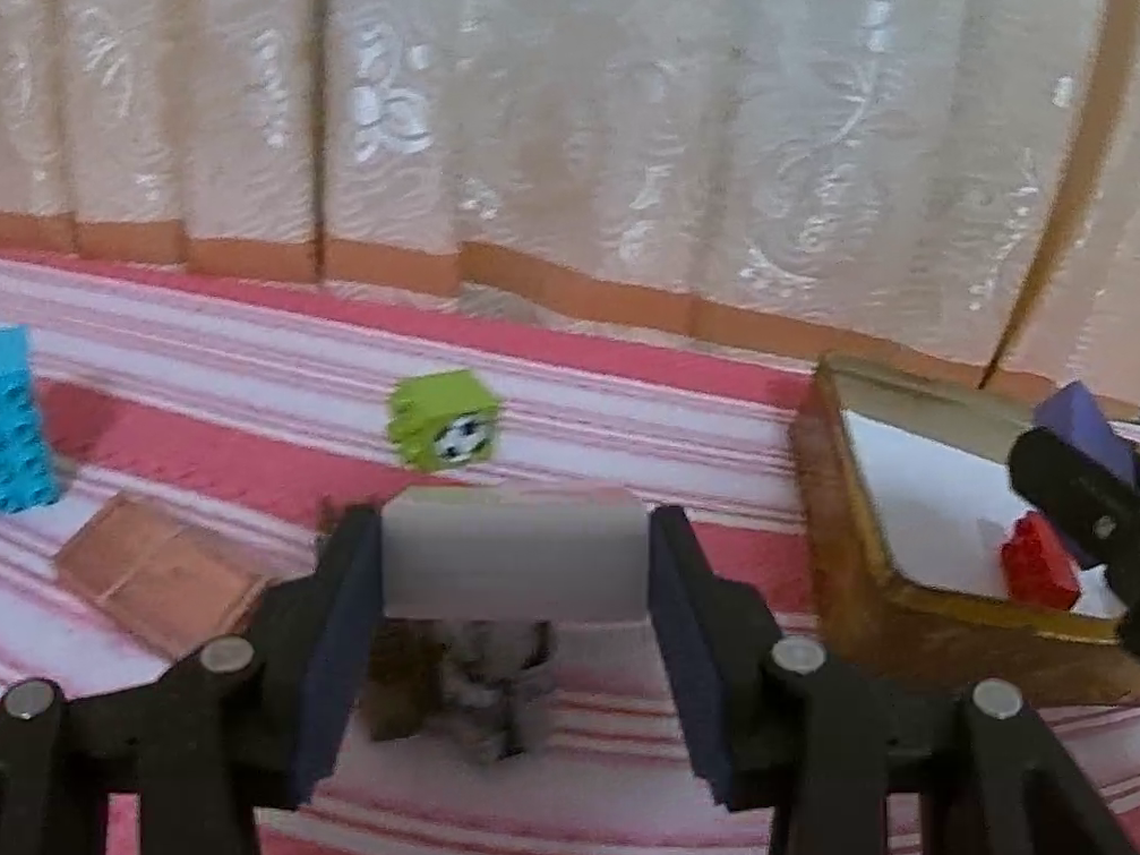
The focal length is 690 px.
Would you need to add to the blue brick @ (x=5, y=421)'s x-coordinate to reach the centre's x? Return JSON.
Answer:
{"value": "yes"}
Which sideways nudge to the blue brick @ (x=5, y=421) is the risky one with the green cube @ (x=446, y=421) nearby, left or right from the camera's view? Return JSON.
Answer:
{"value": "right"}
